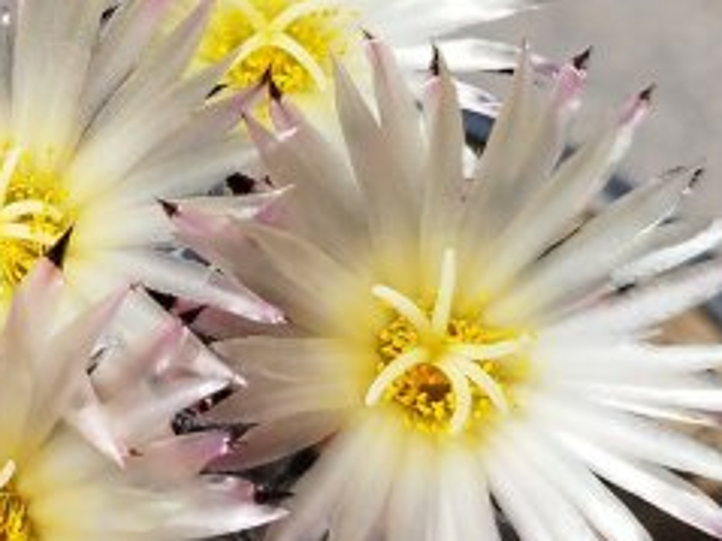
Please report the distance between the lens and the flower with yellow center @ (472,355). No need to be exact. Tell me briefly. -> Roughly 209 millimeters.
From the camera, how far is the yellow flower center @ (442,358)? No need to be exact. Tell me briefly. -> It's about 208 millimeters away.
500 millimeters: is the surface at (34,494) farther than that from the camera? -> Nope
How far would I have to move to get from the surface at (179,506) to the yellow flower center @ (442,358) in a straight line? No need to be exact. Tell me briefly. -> About 24 millimeters.
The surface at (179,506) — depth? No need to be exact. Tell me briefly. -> About 202 millimeters.
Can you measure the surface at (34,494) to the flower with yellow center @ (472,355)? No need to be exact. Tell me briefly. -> Somewhere around 35 millimeters.
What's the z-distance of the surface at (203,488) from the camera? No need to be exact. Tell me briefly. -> Somewhere near 202 millimeters.
